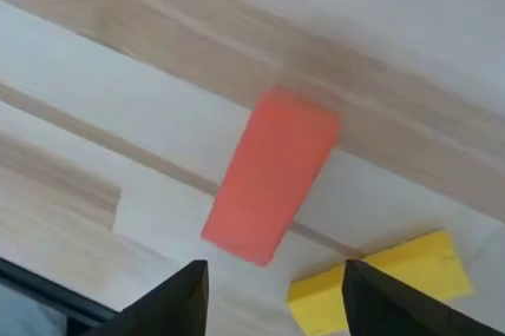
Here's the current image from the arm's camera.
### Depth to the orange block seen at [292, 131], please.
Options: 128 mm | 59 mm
128 mm

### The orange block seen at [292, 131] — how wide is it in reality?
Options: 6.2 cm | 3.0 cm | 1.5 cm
3.0 cm

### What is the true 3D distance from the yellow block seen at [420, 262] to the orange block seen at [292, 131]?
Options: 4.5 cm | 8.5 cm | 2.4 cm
8.5 cm

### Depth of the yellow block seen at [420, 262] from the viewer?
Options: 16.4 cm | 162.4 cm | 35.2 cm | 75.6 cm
16.4 cm

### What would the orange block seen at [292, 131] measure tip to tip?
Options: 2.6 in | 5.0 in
2.6 in

